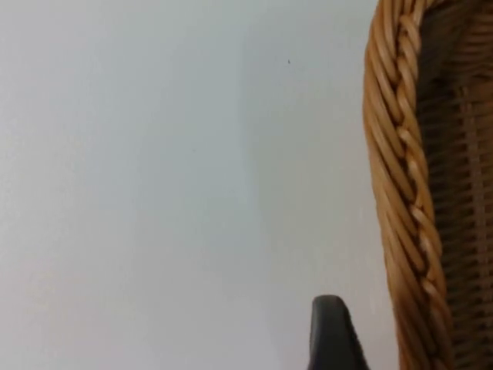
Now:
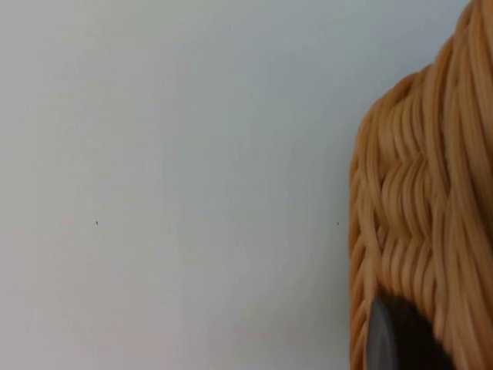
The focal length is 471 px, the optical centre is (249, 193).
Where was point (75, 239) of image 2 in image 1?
[276, 82]
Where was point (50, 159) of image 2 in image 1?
[249, 13]
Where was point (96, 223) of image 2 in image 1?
[292, 65]
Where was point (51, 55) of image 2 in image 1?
out of view
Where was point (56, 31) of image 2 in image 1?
out of view
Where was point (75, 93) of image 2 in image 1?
out of view
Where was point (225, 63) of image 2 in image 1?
out of view
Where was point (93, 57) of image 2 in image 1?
out of view
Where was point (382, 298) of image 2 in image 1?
on the gripper
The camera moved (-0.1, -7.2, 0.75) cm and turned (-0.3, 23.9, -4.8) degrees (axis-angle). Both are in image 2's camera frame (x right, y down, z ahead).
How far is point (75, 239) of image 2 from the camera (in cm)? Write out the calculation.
Same point in image 1: (276, 82)
Lens distortion: small
Without the rotation = (276, 82) rotated by (0.3, -23.9, 4.8) degrees = (82, 67)
Disparity in y = 67 - 239 = -172 px
Pixels from centre = 67 - 193 = -126 px
Depth = (focal length · move down - pixels from centre · move ahead) / disparity = (471 · (-7.2) - (-126) · 0.75) / (-172) = (-3391.2 - (-94.5)) / (-172) = -3296.7 / (-172) = 19.2 cm
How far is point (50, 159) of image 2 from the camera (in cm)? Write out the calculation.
Same point in image 1: (249, 13)
Lens distortion: small
Without the rotation = (249, 13) rotated by (0.3, -23.9, 4.8) degrees = (58, -14)
Disparity in y = -14 - 159 = -173 px
Pixels from centre = -14 - 193 = -207 px
Depth = (focal length · move down - pixels from centre · move ahead) / disparity = (471 · (-7.2) - (-207) · 0.75) / (-173) = (-3391.2 - (-155.25)) / (-173) = -3235.95 / (-173) = 18.7 cm
